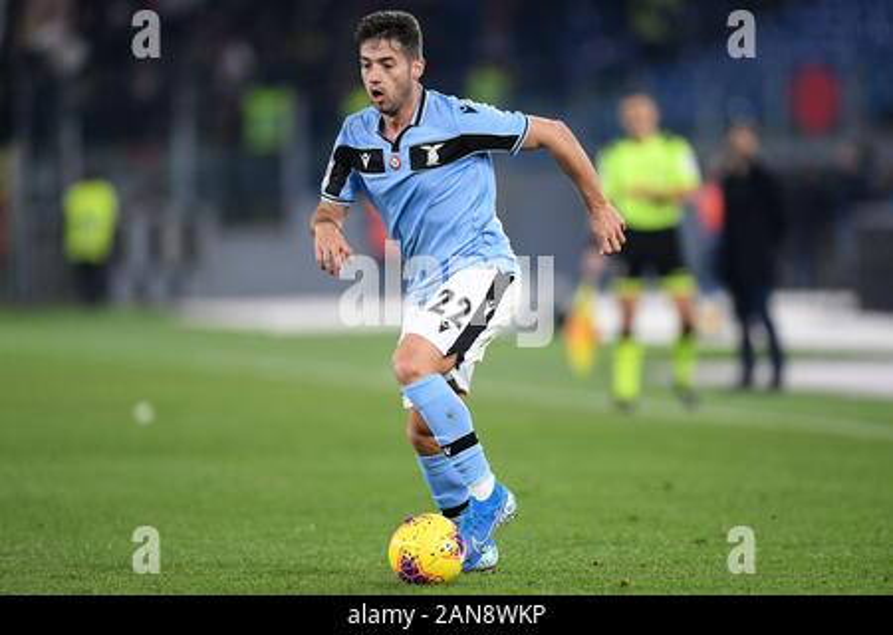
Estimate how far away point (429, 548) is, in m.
9.422
